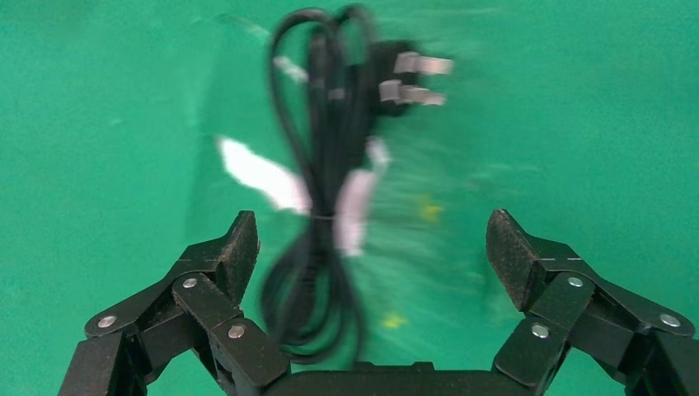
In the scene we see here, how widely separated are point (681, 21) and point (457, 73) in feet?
0.34

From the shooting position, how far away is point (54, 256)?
0.935ft

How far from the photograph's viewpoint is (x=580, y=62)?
0.591ft

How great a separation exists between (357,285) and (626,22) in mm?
194

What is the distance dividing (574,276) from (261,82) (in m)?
0.20

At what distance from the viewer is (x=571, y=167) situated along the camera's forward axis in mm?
184

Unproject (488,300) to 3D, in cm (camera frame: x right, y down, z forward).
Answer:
(7.4, 5.3, 19.2)

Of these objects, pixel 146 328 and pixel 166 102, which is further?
pixel 166 102

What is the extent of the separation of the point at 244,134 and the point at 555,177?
0.18m

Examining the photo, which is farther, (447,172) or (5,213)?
(5,213)

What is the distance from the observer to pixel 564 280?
10.3 cm

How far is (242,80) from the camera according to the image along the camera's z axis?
9.06 inches

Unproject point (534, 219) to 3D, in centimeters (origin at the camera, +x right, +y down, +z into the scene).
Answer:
(9.7, 0.9, 18.8)

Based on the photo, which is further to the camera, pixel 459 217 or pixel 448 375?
pixel 459 217

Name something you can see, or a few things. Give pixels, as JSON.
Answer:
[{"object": "power cord", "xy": [326, 178]}]

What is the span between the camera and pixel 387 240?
0.670 feet

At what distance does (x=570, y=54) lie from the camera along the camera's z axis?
7.12 inches

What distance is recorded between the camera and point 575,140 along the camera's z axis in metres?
0.18
